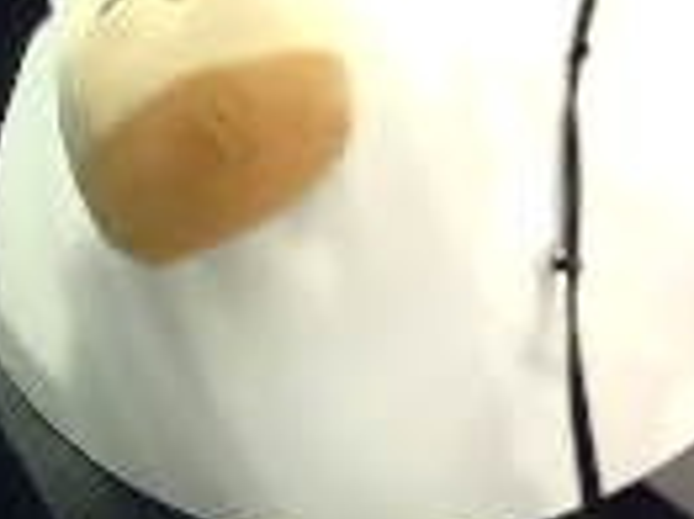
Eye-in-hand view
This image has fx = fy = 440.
Please tell me the depth of the surface at (x=426, y=299) as seen from the camera. Roughly is fine. 204mm
Distance from camera to the surface at (x=267, y=283): does it exceed 400mm? no
distance from camera to the surface at (x=368, y=421)? Roughly is fine. 208mm
Can you tell how far the surface at (x=622, y=431) is from the camera? Roughly is fine. 199mm
From the camera, how far is the surface at (x=336, y=193)? Roughly is fine. 206mm
Is it more than 110mm from the camera to the surface at (x=505, y=140)? yes
What's the depth to the surface at (x=447, y=452)? Roughly is fine. 205mm
